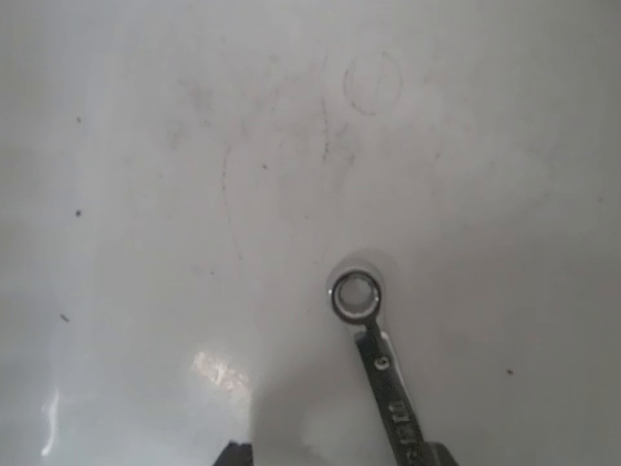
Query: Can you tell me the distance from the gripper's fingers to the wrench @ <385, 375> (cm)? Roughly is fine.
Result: The gap is 2 cm.
